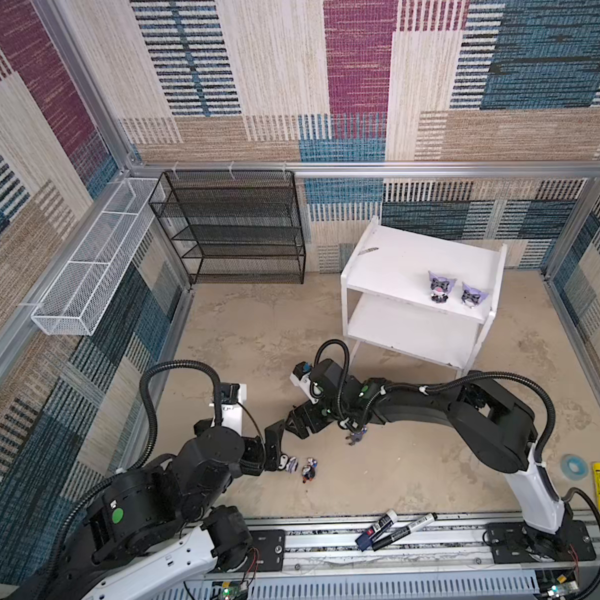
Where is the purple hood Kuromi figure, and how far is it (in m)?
(470, 297), 0.680 m
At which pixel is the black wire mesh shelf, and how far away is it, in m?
(228, 233), 1.140 m
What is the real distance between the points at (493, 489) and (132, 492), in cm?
69.9
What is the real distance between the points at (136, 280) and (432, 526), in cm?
92.9
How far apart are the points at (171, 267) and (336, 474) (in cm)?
80.8
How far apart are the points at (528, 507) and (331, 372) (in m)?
0.40
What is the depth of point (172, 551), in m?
0.61
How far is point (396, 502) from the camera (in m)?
0.81
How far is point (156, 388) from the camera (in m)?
1.03
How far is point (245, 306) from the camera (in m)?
1.16
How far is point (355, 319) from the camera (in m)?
0.92
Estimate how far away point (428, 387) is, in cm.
59.8
